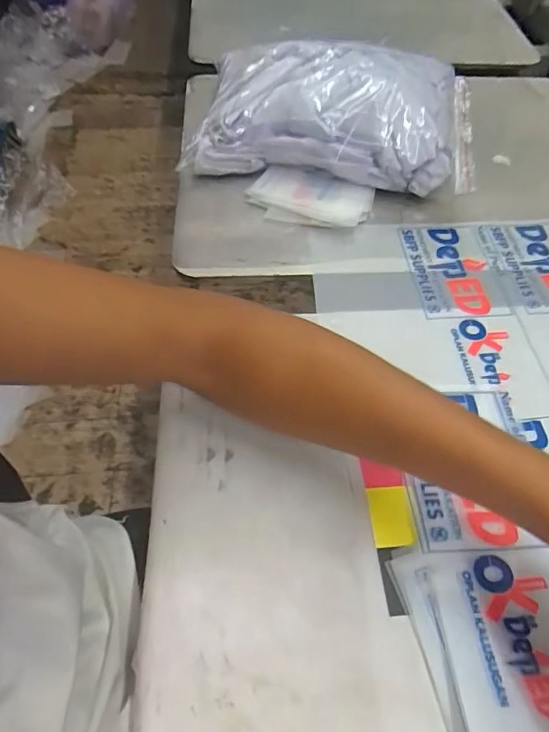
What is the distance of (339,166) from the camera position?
0.522 m

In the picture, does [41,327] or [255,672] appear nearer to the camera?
[41,327]

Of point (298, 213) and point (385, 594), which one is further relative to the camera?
point (298, 213)

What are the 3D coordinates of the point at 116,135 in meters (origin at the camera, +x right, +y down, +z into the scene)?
(-0.610, -0.889, 1.931)

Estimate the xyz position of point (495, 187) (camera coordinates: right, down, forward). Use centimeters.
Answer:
(25.8, -20.7, 56.9)

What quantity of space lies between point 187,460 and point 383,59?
500mm

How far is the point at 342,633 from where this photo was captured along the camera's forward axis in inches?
11.75

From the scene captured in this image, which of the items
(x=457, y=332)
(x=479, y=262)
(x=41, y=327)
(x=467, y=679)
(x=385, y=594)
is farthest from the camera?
(x=479, y=262)

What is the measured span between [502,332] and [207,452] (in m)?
0.286

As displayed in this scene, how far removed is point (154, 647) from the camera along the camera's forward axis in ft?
0.974

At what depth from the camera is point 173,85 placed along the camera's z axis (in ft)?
7.058

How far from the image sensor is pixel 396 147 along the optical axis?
1.655ft

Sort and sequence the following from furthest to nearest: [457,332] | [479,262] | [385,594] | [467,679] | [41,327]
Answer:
[479,262]
[457,332]
[385,594]
[467,679]
[41,327]

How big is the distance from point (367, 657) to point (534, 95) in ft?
2.506

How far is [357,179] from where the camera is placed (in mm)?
539

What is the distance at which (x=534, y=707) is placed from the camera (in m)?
0.259

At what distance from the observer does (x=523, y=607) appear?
298 mm

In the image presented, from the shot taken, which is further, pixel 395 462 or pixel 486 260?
pixel 486 260

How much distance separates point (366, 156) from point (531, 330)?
245mm

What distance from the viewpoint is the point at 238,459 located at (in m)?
0.370

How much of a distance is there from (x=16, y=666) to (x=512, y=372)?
1.411ft

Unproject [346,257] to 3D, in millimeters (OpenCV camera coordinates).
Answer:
(74, -110, 501)
